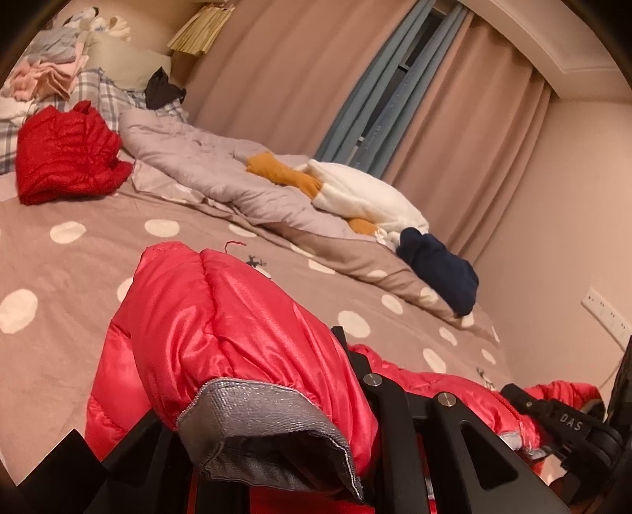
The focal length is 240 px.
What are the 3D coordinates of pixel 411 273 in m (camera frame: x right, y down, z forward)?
(0.255, 0.003, 0.612)

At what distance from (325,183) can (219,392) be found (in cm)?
71.4

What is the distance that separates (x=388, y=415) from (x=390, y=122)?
53.56 inches

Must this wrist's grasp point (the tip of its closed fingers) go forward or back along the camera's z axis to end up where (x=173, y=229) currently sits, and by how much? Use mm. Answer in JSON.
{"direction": "forward", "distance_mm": 245}

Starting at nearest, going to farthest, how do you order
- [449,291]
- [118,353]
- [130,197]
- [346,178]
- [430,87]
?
[118,353]
[130,197]
[449,291]
[346,178]
[430,87]

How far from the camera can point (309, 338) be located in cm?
7.5

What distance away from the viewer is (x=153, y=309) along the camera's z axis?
0.067 metres

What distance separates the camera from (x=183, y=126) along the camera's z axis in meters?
0.719

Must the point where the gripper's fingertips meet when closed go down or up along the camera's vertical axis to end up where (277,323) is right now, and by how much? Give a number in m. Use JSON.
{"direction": "up", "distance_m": 0.019}

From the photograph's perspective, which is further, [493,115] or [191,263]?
[493,115]

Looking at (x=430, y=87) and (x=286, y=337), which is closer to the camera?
(x=286, y=337)

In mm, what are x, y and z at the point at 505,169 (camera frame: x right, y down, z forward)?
(1195, -641, 1089)

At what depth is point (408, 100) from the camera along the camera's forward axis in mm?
1009

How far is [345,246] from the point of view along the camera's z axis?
0.539m

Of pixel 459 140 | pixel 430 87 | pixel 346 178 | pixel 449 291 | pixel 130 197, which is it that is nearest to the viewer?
pixel 130 197

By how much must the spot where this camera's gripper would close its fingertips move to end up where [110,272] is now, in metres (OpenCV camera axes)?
(-0.255, -0.034, 0.096)

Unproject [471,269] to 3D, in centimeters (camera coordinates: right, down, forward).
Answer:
(50.8, -0.9, 67.7)

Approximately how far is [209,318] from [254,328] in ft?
0.045

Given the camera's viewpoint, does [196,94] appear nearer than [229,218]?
No

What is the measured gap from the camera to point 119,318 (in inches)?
3.00

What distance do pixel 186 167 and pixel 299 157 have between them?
49.6 cm

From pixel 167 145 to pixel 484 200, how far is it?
64.23 inches

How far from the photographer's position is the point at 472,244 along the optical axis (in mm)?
1326

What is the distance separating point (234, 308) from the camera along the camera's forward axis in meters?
0.070

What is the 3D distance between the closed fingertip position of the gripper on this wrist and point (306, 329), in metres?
0.056

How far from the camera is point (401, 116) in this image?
41.37 inches

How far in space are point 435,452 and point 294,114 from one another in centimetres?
141.4
